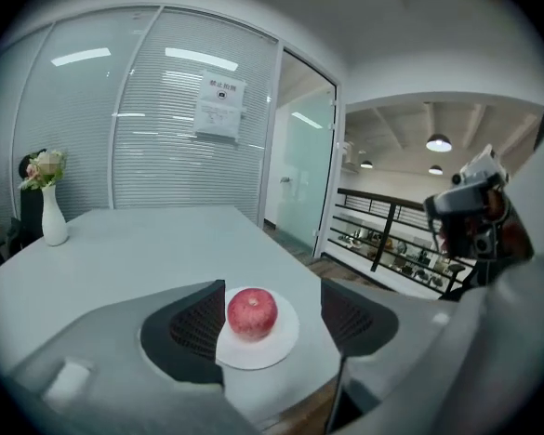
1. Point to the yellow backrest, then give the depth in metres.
Not in this picture.
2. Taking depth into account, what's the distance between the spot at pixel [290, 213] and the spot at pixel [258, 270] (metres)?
Roughly 2.01 metres.
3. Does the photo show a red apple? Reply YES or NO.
YES.
